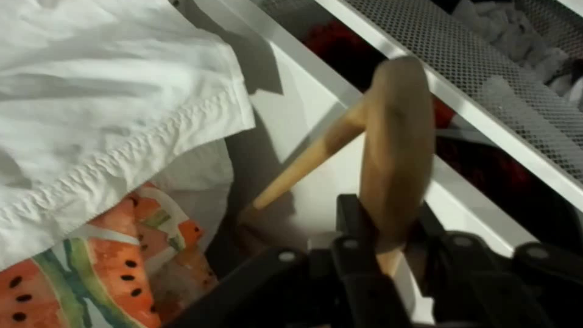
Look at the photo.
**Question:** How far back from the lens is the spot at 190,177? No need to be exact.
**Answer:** Maybe 331mm.

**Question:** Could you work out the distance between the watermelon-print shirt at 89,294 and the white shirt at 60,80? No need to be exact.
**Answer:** Approximately 113mm.

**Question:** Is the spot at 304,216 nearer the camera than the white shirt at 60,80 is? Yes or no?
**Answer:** no

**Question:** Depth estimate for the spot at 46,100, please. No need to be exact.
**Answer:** About 232mm.

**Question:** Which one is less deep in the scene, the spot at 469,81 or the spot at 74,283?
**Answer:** The spot at 74,283 is nearer the lens.

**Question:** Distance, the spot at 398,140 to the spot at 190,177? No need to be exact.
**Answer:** Roughly 227mm in a straight line.

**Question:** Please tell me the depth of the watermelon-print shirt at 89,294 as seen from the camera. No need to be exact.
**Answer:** I'd estimate 229mm.

